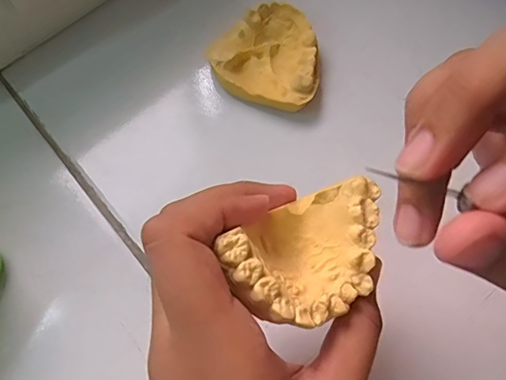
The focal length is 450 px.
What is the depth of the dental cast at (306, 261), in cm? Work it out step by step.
Endpoints: (219, 262), (380, 191)
Real size ≈ 6.1 cm
Apparent size = √((380 - 219)² + (262 - 191)²) = 176 px
Distance = focal length · real size / apparent size = 450 · 6.1 / 176 = 15.6 cm
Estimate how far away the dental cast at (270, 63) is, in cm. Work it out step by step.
Endpoints: (207, 56), (318, 56)
Real size ≈ 6.5 cm
Apparent size = 318 - 207 = 111 px
Distance = focal length · real size / apparent size = 450 · 6.5 / 111 = 26.4 cm
